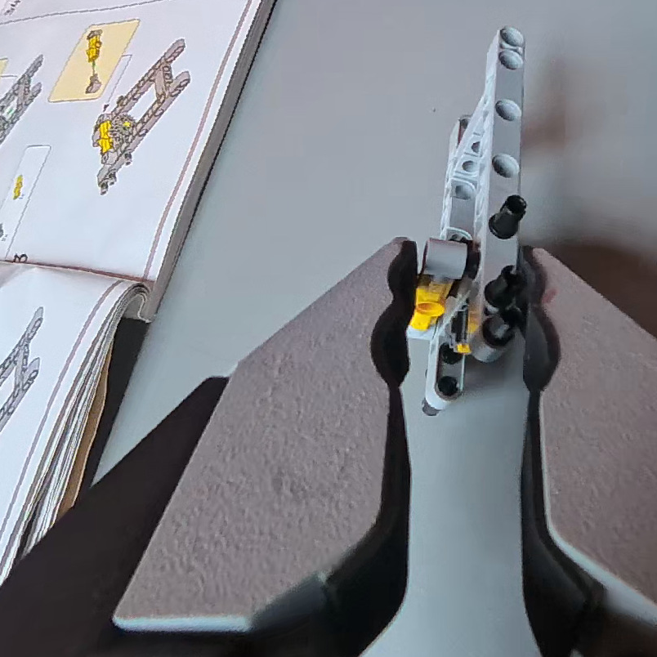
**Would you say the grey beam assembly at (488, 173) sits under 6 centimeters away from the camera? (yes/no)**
no

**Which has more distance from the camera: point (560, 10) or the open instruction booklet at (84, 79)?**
open instruction booklet at (84, 79)

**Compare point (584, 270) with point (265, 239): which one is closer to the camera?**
point (584, 270)

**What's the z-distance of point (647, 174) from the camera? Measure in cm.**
15.8

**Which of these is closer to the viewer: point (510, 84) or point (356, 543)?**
point (356, 543)

